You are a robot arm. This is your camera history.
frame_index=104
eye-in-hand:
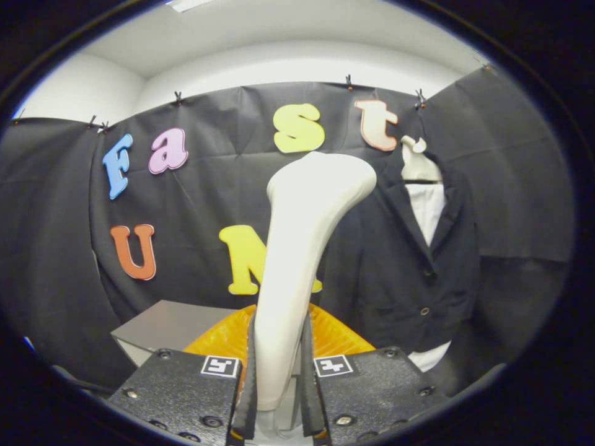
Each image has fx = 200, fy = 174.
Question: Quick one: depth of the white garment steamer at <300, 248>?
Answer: roughly 12.4cm

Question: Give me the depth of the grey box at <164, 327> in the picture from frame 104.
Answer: roughly 39.2cm

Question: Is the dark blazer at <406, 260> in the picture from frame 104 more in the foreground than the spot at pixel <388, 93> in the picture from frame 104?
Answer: yes

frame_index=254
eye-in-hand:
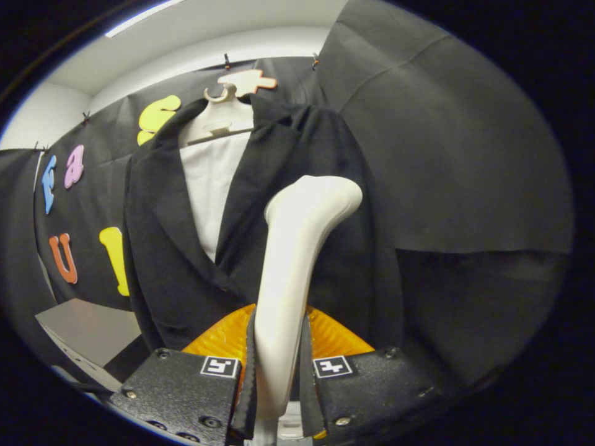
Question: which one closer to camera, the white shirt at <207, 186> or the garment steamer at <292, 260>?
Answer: the garment steamer

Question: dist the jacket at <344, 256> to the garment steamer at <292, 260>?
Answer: roughly 12.2cm

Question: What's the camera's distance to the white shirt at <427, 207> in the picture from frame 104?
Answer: roughly 40.1cm

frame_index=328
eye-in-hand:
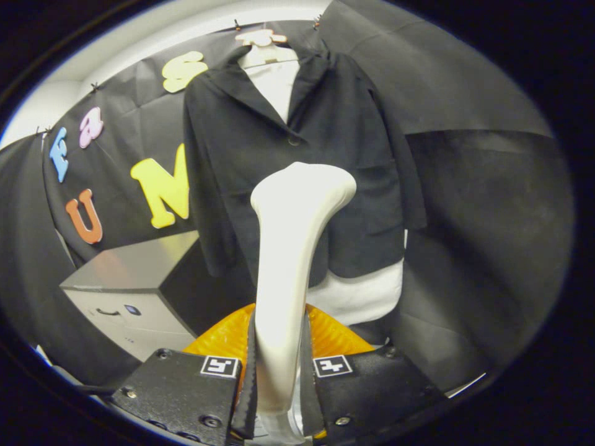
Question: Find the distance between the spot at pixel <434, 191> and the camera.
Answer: roughly 45.2cm

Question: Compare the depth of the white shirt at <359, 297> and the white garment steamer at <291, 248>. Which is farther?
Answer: the white shirt

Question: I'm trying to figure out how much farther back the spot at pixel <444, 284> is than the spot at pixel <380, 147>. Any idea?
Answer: roughly 17.5cm

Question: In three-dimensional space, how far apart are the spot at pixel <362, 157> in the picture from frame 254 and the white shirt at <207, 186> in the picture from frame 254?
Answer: roughly 22.3cm

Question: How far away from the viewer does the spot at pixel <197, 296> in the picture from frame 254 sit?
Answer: roughly 22.6cm

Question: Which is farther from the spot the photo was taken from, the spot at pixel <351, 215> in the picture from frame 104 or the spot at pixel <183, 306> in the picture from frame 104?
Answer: the spot at pixel <183, 306> in the picture from frame 104

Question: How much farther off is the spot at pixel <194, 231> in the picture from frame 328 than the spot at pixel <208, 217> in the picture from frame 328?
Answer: roughly 14.9cm

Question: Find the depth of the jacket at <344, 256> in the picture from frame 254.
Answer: roughly 22.8cm

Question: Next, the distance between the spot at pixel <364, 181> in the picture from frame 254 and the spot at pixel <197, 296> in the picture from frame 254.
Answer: roughly 28.5cm

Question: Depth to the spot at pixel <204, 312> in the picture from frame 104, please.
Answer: roughly 54.0cm

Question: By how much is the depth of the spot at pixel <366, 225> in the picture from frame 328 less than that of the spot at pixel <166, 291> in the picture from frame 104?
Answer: 32.7cm

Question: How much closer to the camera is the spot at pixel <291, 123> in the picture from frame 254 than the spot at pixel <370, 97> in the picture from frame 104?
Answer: 41.0cm

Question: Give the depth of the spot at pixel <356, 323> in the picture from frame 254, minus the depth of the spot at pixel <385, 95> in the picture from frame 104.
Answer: -43.2cm

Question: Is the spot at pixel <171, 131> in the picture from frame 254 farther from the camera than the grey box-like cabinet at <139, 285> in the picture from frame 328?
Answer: no

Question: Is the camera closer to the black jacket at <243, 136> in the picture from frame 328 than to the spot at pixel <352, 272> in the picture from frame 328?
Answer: yes

